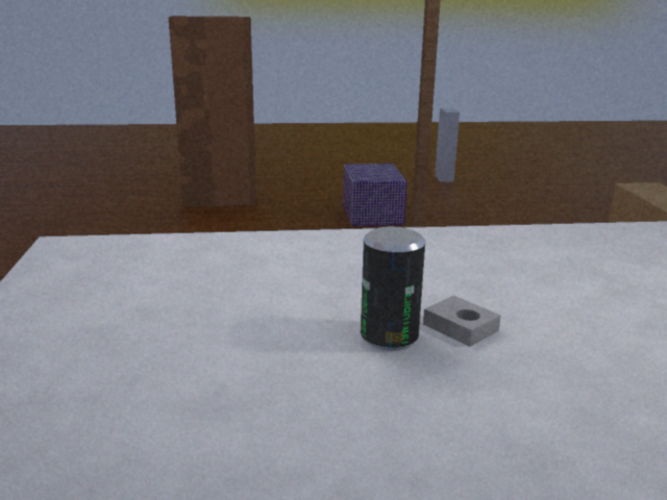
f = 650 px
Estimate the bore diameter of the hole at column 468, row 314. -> 28 millimetres
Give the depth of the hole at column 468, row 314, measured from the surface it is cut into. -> 12 millimetres
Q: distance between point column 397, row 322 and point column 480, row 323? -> 101 millimetres
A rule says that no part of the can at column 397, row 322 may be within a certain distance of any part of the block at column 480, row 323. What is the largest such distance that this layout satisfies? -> 18 millimetres
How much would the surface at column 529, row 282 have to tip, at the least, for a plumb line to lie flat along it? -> 90 degrees
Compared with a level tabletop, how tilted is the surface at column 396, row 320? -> 90 degrees
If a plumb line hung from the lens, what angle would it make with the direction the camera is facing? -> 68 degrees
